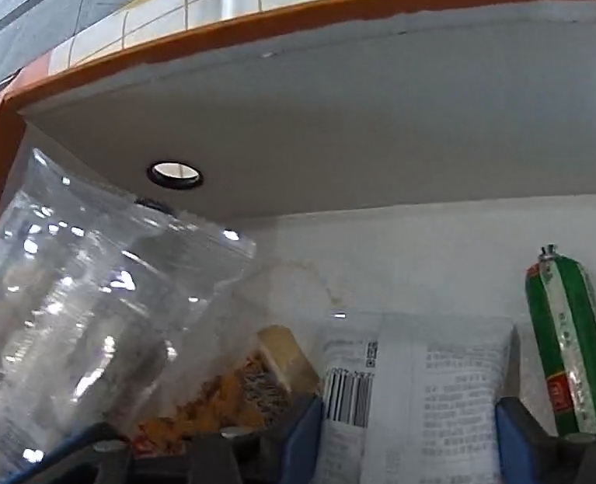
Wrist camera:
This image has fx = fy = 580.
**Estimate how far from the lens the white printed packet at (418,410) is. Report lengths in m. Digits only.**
0.132

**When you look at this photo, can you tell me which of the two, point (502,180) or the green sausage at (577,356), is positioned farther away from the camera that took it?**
point (502,180)

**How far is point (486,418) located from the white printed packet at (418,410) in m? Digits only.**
0.016

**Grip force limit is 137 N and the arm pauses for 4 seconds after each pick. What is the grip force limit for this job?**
The grip force limit is 137 N.

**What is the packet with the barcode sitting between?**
It sits between an orange-and-brown package on its left and a green tube-shaped package on its right.

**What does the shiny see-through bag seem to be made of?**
It seems to be made of clear plastic.

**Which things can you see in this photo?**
I can see a clear plastic bag, an orange-and-brown package, a white printed packet, a green tube-shaped package, a pale wall with a round hole and parts of a dark and blue gripper.

